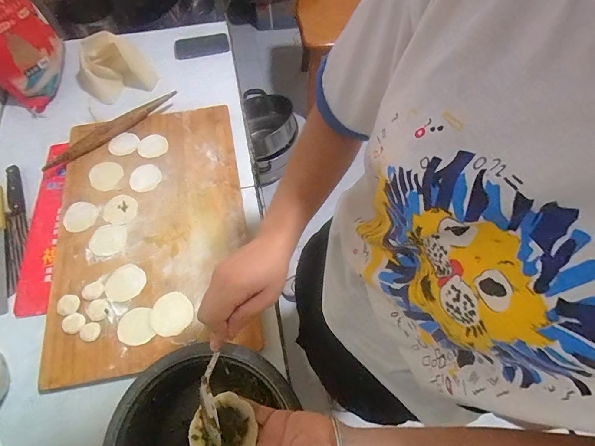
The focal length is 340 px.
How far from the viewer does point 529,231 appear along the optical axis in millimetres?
211

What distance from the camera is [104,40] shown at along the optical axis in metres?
0.851

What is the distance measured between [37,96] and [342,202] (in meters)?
0.870

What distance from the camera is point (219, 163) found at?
746mm

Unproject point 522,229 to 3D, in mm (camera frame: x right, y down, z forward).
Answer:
(132, 4, 214)

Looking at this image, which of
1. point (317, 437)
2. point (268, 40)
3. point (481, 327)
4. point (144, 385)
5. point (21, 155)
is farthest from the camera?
point (268, 40)

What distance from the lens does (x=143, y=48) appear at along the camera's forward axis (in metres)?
0.912

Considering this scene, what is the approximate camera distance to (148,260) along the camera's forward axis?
25.01 inches

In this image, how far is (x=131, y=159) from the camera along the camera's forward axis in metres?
0.751

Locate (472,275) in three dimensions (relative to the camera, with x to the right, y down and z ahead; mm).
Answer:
(114, 35, 234)

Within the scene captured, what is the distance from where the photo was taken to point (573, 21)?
0.179 meters

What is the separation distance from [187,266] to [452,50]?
54.0 cm

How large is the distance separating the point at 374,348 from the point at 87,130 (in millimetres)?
769

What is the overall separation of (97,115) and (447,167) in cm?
93.4

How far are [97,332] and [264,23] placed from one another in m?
2.139

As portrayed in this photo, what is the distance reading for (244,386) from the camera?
1.697 feet

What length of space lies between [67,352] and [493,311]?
24.56 inches

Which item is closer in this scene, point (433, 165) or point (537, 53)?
point (537, 53)

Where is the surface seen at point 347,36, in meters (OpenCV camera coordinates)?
(0.047, -0.181, 0.337)

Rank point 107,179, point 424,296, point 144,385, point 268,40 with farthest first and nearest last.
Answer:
1. point 268,40
2. point 107,179
3. point 144,385
4. point 424,296

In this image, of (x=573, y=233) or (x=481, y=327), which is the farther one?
(x=481, y=327)

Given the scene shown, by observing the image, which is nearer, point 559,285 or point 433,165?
point 559,285

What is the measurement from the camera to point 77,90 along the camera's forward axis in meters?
0.865
